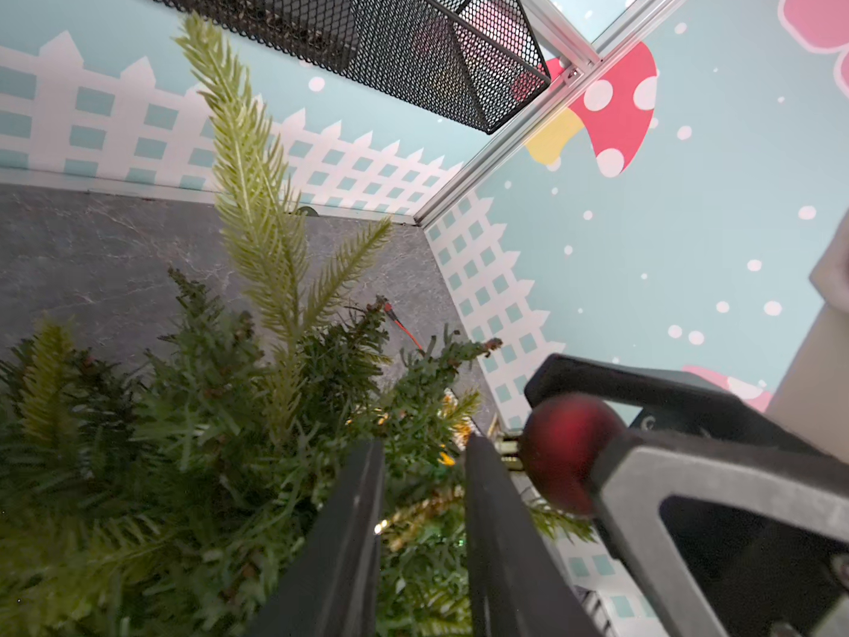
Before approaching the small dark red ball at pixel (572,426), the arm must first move 37 millimetres right and 14 millimetres up.
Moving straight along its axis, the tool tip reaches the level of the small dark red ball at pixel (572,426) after 8 millimetres.
